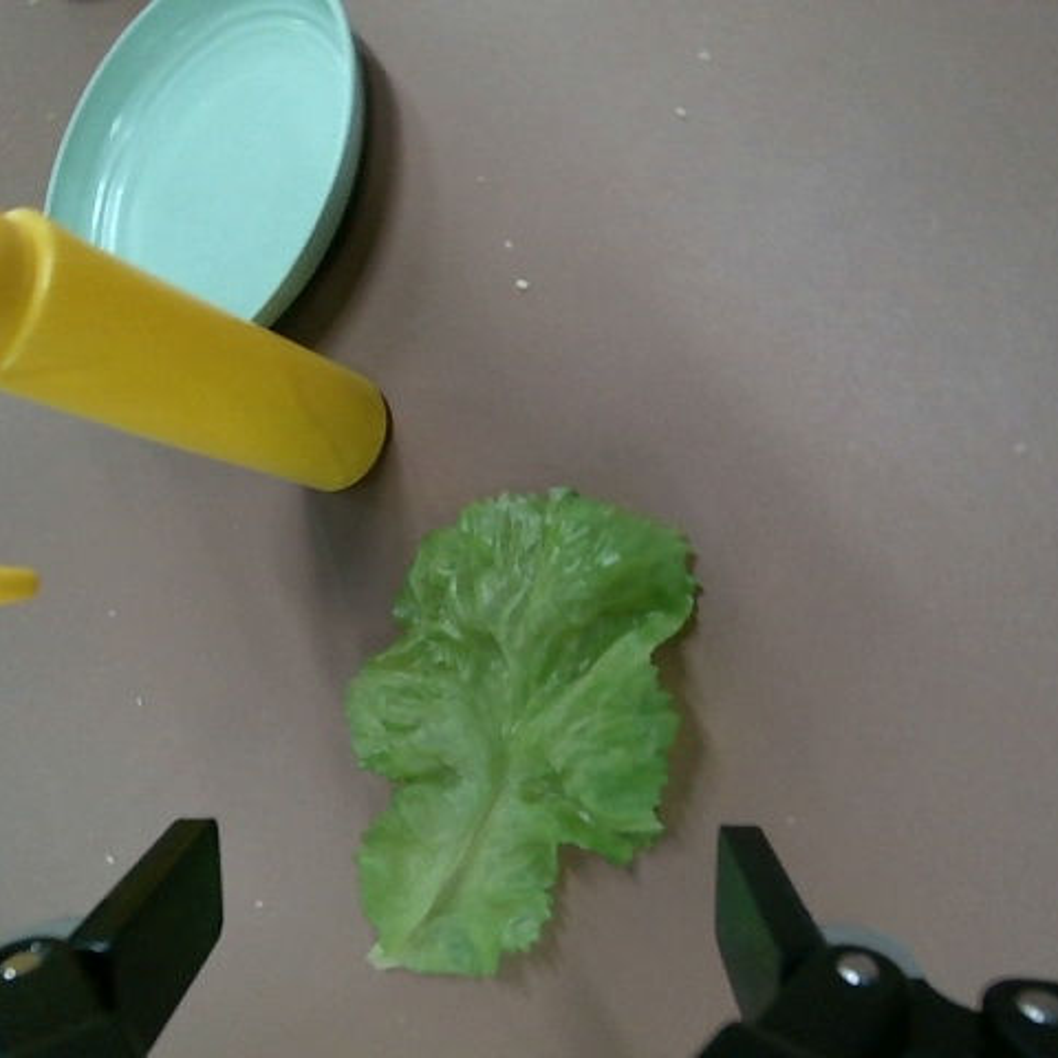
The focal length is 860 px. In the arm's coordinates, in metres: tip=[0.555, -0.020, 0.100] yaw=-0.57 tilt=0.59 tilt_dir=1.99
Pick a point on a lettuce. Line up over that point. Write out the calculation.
Lettuce: pixel (519, 717)
Spot straight below the gripper: (636, 797)
Error right in the image ≈ -0.040 m
Error up in the image ≈ 0.022 m
Image right, in the arm's axes = (cos(yaw), sin(yaw)) = (cos(-0.57), sin(-0.57)) = (0.842, -0.540)
Image up, in the arm's axes = (-sin(yaw), cos(yaw)) = (0.540, 0.842)
Move = error right · image right + error up · image up = -0.040 · (0.842, -0.540) + 0.022 · (0.540, 0.842) = (-0.022, 0.040) m
Target = tip + move = (0.555, -0.020) + (-0.022, 0.040) = (0.533, 0.020) m
Length of the move = √((-0.022)² + 0.040²) = 0.046 m
Lined up already (within 0.02 m)? 0.046 ≥ 0.02, so no
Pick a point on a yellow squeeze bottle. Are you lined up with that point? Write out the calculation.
Yellow squeeze bottle: pixel (45, 318)
Spot straight below the gripper: (636, 797)
Error right in the image ≈ -0.102 m
Error up in the image ≈ 0.121 m
Image right, in the arm's axes = (cos(yaw), sin(yaw)) = (cos(-0.57), sin(-0.57)) = (0.842, -0.540)
Image up, in the arm's axes = (-sin(yaw), cos(yaw)) = (0.540, 0.842)
Move = error right · image right + error up · image up = -0.102 · (0.842, -0.540) + 0.121 · (0.540, 0.842) = (-0.021, 0.157) m
Target = tip + move = (0.555, -0.020) + (-0.021, 0.157) = (0.534, 0.137) m
Length of the move = √((-0.021)² + 0.157²) = 0.158 m
Lined up (within 0.02 m)? 0.158 ≥ 0.02, so no
